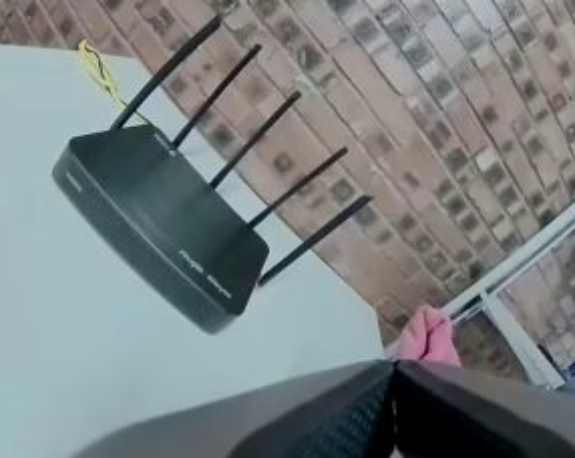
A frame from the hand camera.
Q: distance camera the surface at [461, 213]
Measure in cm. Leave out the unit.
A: 64.1
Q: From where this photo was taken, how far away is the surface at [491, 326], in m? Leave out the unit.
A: 0.763
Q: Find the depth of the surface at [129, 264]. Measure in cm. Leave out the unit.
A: 32.6
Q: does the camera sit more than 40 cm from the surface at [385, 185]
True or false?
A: True.
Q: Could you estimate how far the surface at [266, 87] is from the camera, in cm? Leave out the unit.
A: 60.2
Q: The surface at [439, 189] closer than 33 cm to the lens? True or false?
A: False.
